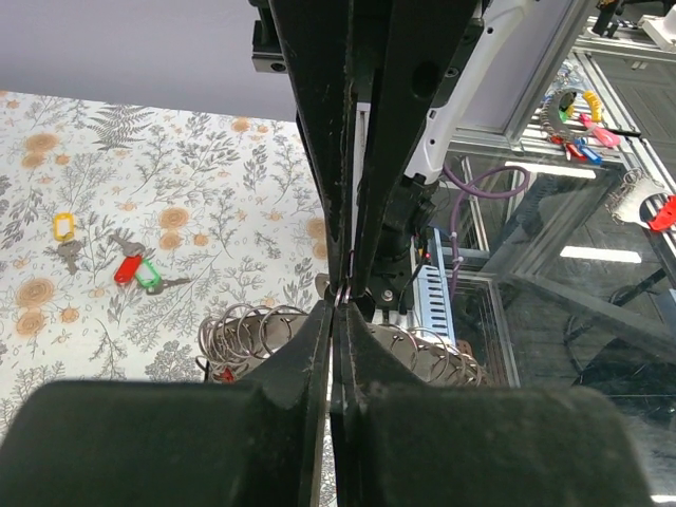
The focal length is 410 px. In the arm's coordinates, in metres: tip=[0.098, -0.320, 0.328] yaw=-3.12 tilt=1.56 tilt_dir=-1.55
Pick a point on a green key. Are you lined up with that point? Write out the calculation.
Green key: pixel (146, 284)
Spot straight below the gripper: (299, 485)
Gap right in the image ≈ -0.199 m
Gap up in the image ≈ 0.210 m
Image right, in the arm's axes = (cos(yaw), sin(yaw)) = (cos(-3.12), sin(-3.12)) = (-1.000, -0.022)
Image up, in the arm's axes = (-sin(yaw), cos(yaw)) = (0.022, -1.000)
Move = gap right × image right + gap up × image up = -0.199 × (-1.000, -0.022) + 0.210 × (0.022, -1.000) = (0.204, -0.206) m
Target = tip + move = (0.098, -0.320) + (0.204, -0.206) = (0.302, -0.526) m
Length of the move = √(0.204² + (-0.206)²) = 0.290 m
Lined up (within 0.02 m)? 0.290 ≥ 0.02, so no
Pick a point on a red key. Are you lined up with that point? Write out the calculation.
Red key: pixel (125, 274)
Spot straight below the gripper: (299, 485)
Gap right in the image ≈ -0.226 m
Gap up in the image ≈ 0.221 m
Image right, in the arm's axes = (cos(yaw), sin(yaw)) = (cos(-3.12), sin(-3.12)) = (-1.000, -0.022)
Image up, in the arm's axes = (-sin(yaw), cos(yaw)) = (0.022, -1.000)
Move = gap right × image right + gap up × image up = -0.226 × (-1.000, -0.022) + 0.221 × (0.022, -1.000) = (0.231, -0.216) m
Target = tip + move = (0.098, -0.320) + (0.231, -0.216) = (0.329, -0.536) m
Length of the move = √(0.231² + (-0.216)²) = 0.316 m
Lined up (within 0.02 m)? 0.316 ≥ 0.02, so no
